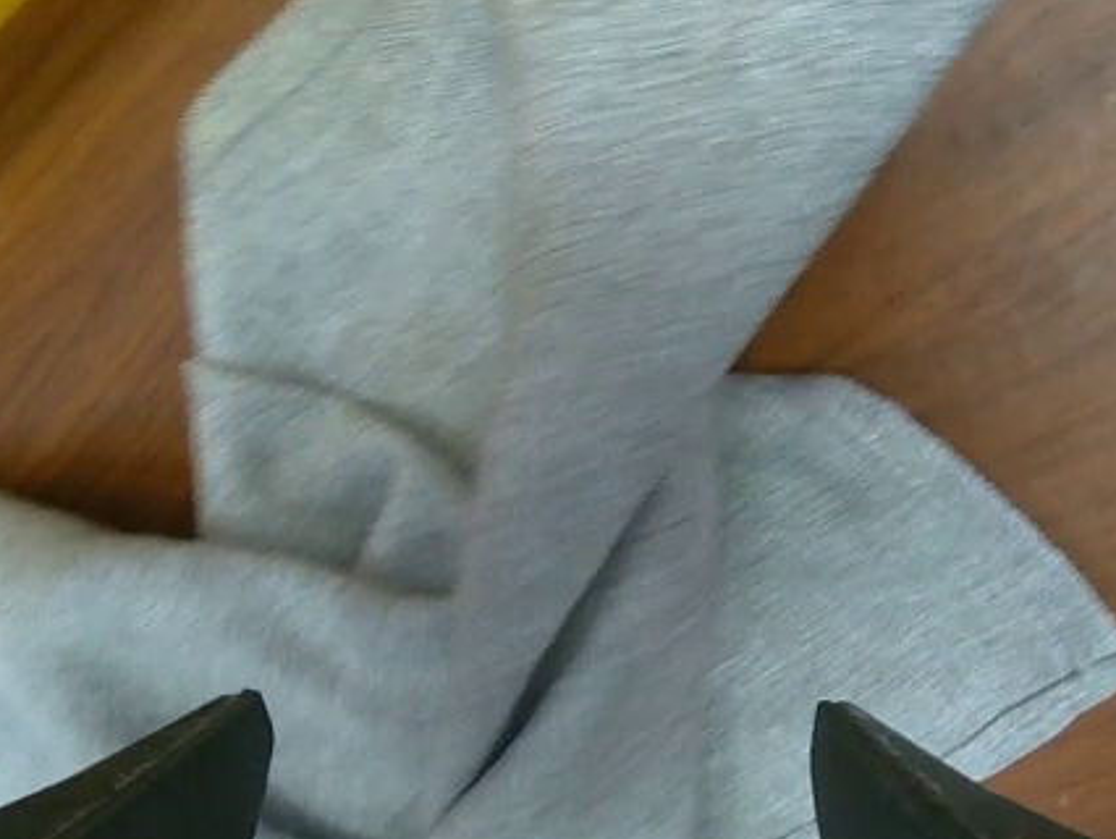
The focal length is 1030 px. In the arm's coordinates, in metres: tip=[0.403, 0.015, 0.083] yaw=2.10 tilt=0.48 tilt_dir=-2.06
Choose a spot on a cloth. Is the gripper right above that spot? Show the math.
Cloth: at (543, 575)
Spot straight below the gripper: (566, 665)
Error right in the image ≈ -0.001 m
Error up in the image ≈ 0.019 m
Image right, in the arm's axes = (cos(yaw), sin(yaw)) = (cos(2.10), sin(2.10)) = (-0.505, 0.863)
Image up, in the arm's axes = (-sin(yaw), cos(yaw)) = (-0.863, -0.505)
Move = error right × image right + error up × image up = -0.001 × (-0.505, 0.863) + 0.019 × (-0.863, -0.505) = (-0.016, -0.010) m
New position = tip + move = (0.403, 0.015) + (-0.016, -0.010) = (0.387, 0.005) m
Length of the move = √((-0.016)² + (-0.010)²) = 0.019 m
Lined up (within 0.02 m)? 0.019 < 0.02, so yes
